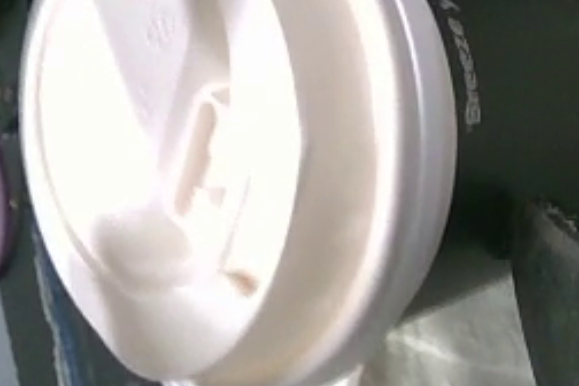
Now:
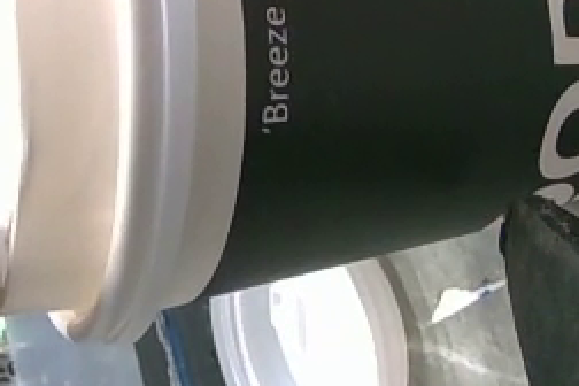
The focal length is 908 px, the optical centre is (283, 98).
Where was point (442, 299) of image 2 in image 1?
hidden
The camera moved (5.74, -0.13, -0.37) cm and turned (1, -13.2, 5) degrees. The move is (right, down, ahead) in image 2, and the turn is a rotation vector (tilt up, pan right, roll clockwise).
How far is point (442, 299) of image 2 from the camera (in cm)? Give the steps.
Same point in image 1: hidden, so can't triangulate
Estimated depth ~ 24.7 cm
